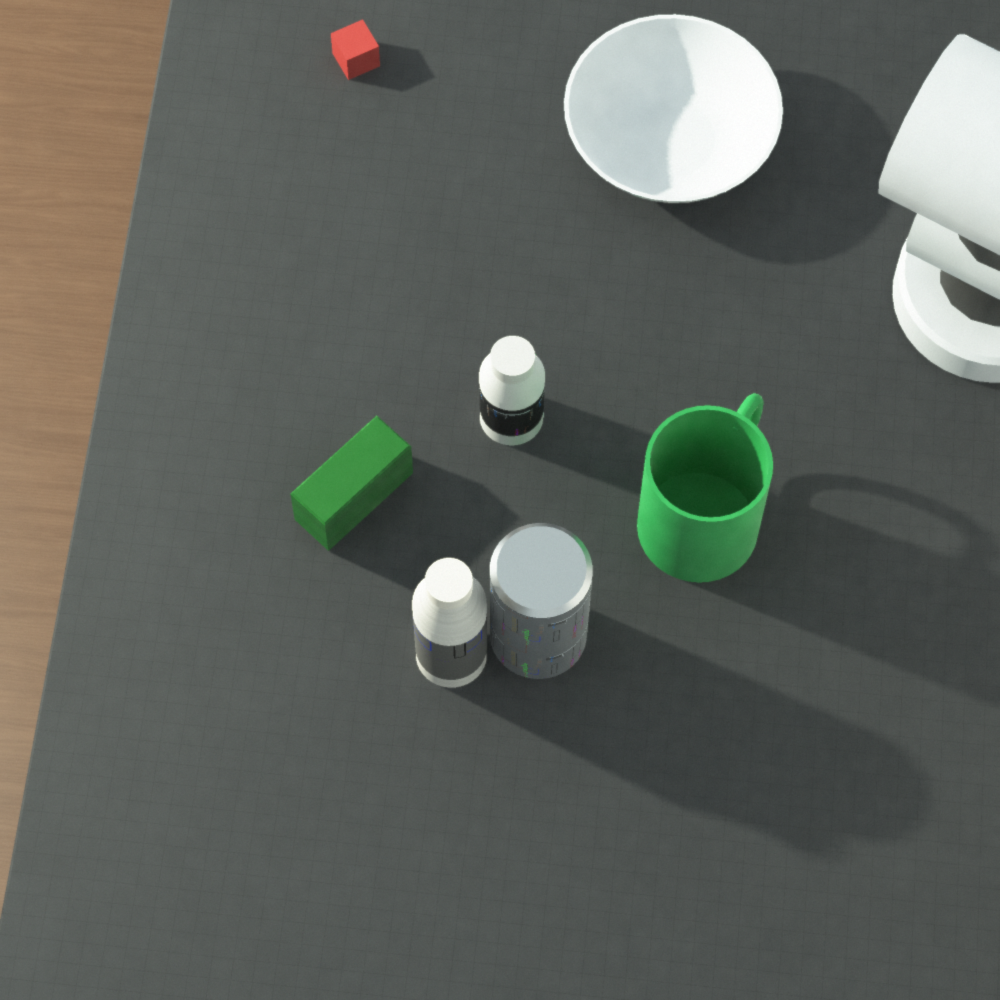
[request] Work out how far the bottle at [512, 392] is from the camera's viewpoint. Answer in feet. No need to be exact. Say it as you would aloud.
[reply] six feet
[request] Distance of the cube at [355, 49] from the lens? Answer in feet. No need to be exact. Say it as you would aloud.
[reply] six feet
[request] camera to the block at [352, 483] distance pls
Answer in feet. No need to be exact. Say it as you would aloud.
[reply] six feet
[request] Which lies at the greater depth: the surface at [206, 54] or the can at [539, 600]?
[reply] the surface at [206, 54]
